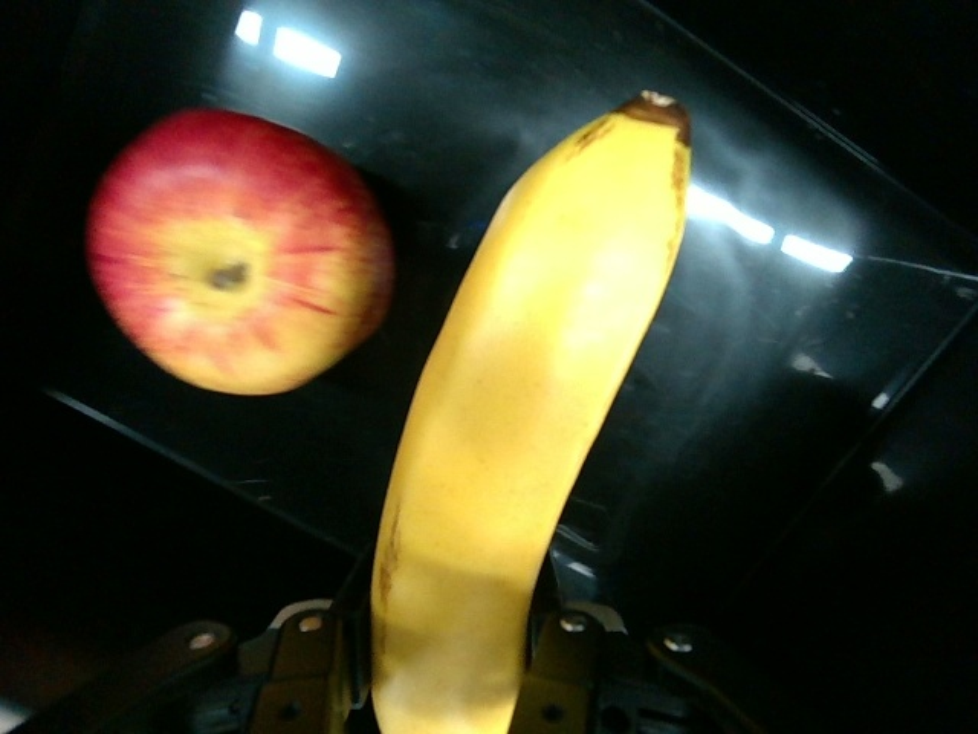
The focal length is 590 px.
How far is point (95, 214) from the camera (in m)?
0.138
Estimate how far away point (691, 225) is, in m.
0.196
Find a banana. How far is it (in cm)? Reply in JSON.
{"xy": [518, 444], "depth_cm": 11.1}
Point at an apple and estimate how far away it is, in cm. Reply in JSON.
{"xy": [236, 253], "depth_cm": 13.5}
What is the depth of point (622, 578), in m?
0.233
